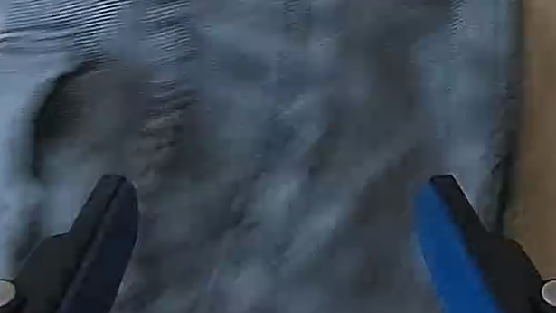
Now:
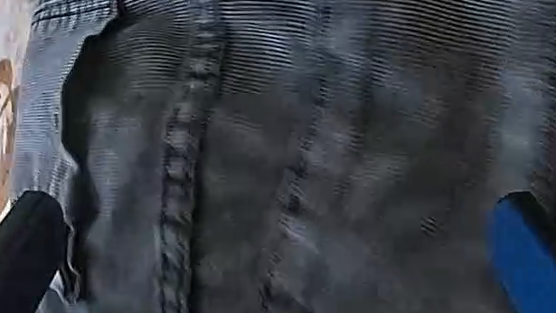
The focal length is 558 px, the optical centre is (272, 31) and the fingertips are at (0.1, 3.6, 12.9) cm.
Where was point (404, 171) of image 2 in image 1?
[348, 233]
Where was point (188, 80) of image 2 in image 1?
[148, 131]
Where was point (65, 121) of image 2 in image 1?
[18, 154]
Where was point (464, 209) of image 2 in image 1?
[402, 268]
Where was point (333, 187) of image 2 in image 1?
[280, 244]
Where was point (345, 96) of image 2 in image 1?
[298, 161]
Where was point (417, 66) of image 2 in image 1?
[367, 140]
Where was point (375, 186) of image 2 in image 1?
[320, 245]
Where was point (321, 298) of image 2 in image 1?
out of view
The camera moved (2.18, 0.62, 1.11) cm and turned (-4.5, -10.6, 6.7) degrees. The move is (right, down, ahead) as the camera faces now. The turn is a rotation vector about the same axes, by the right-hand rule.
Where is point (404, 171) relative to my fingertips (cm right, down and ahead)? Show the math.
In image 1: (348, 233)
Lens distortion: noticeable, but triangulation still works here
Corrected for the turn = (348, 233) rotated by (4.5, 10.6, -6.7) degrees = (475, 176)
Shift in x = 475 − 404 = 71 px
Pixels from centre = 475 − 272 = 203 px
Depth = (focal length × move right − pixels from centre × move ahead) ÷ shift = (558 × 2.18 − 203 × 1.11) ÷ 71 = (1216.44 − 225.33) ÷ 71 = 991.11 ÷ 71 = 14.0 cm
Right of the camera ≈ 3.5 cm
Down from the camera ≈ 3.7 cm
From the fingertips = (right, down, depth) − fingertips = (3.5, 3.7, 14.0) − (0.1, 3.6, 12.9) = (3.4, 0.1, 1.1) cm
Is that point where the fingertips would close? maybe
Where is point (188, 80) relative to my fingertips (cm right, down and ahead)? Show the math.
In image 1: (148, 131)
Lens distortion: small
Corrected for the turn = (148, 131) rotated by (4.5, 10.6, -6.7) degrees = (263, 92)
Shift in x = 263 − 188 = 75 px
Pixels from centre = 263 − 272 = -9 px
Depth = (focal length × move right − pixels from centre × move ahead) ÷ shift = (558 × 2.18 − (-9) × 1.11) ÷ 75 = (1216.44 − (-9.99)) ÷ 75 = 1226.43 ÷ 75 = 16.4 cm
Right of the camera = (x − centre x) × depth ÷ focal length = (188 − 272) × 16.4 ÷ 558 = -2.5 cm
Down from the camera = (y − centre y) × depth ÷ focal length = (80 − 31) × 16.4 ÷ 558 = 1.4 cm
From the fingertips = (right, down, depth) − fingertips = (-2.5, 1.4, 16.4) − (0.1, 3.6, 12.9) = (-2.6, -2.2, 3.5) cm
Is that point where the fingertips would close? no
